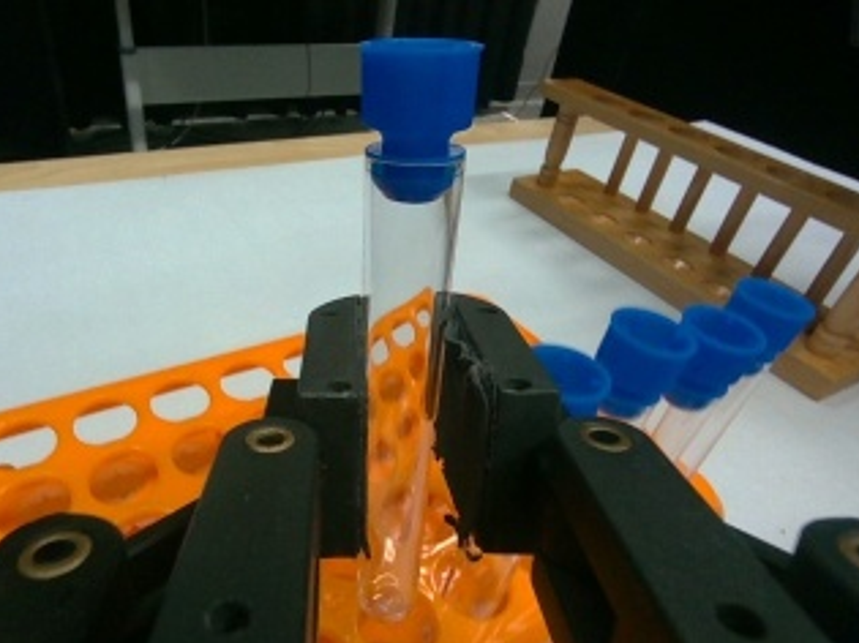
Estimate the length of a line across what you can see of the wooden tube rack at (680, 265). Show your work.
Real size ~ 8.7 cm
Opposite edges: (686, 304), (750, 150)
Apparent size = sqrt((750 - 686)**2 + (304 - 150)**2) = 167 px
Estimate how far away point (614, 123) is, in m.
0.361
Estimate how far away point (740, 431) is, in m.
0.268
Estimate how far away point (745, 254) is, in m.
0.407
